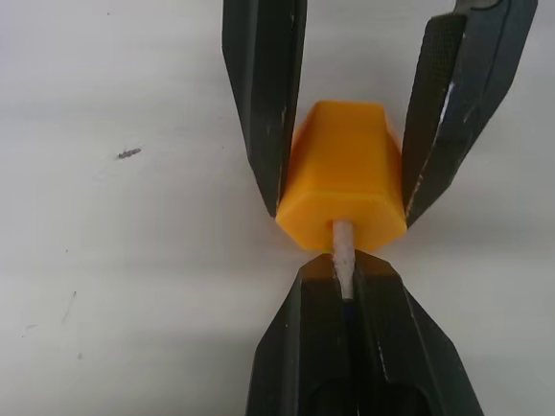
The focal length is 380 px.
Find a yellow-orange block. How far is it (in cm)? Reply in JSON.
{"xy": [341, 176], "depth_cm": 8.5}
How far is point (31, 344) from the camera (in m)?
0.092
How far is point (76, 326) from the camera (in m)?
0.093
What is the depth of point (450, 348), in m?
0.065
